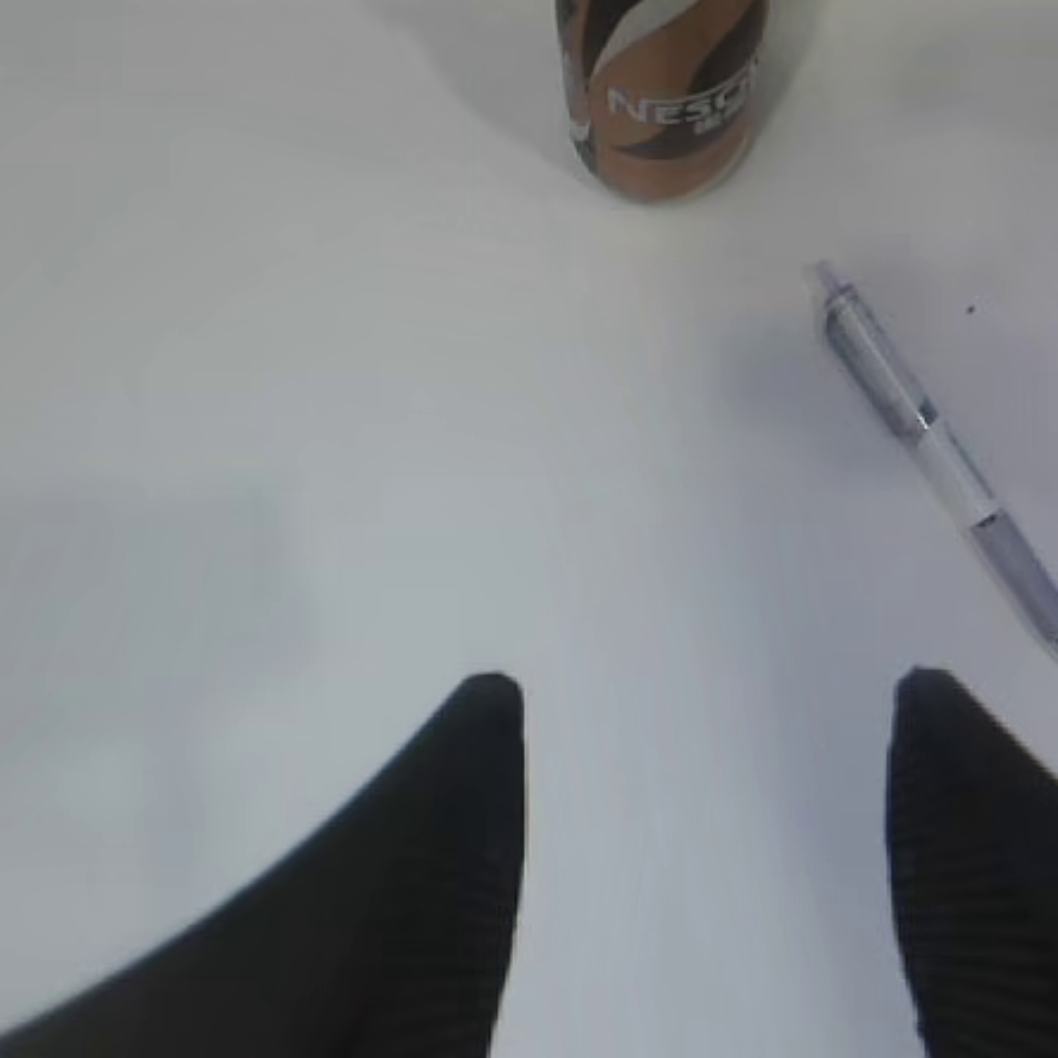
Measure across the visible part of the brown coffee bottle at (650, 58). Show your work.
Actual size ≈ 5.2 cm
Edges: (561, 58), (756, 58)
Apparent size = 756 - 561 = 195 px
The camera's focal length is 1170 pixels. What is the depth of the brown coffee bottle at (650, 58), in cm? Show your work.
Distance from the camera = focal length · actual size / apparent size = 1170 · 5.2 / 195 = 31.2 cm
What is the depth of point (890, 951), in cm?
32.6
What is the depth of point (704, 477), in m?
0.356
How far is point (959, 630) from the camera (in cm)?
34.8
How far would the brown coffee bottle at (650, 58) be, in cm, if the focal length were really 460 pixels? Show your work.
Distance from the camera = focal length · actual size / apparent size = 460 · 5.2 / 195 = 12.3 cm
